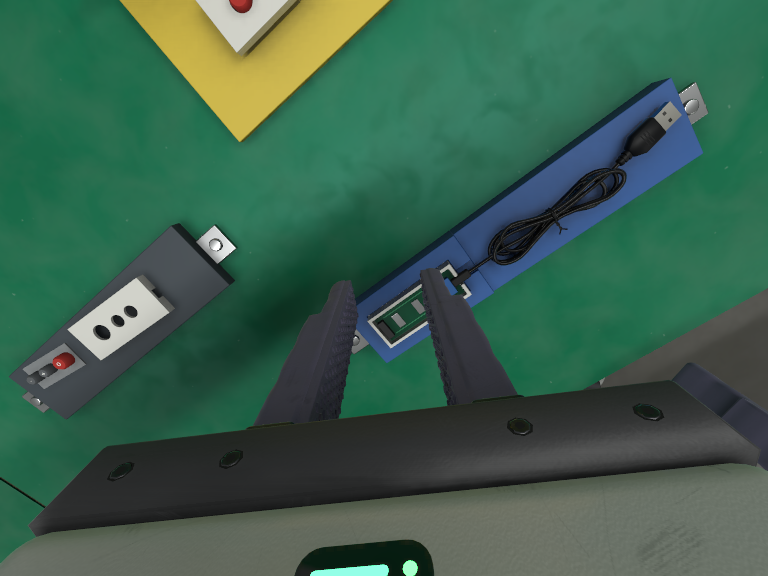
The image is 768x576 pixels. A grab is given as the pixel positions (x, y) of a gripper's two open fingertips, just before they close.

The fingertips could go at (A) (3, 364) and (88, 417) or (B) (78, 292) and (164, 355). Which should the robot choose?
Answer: B

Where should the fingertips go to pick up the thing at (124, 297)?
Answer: [[86, 286], [165, 355]]

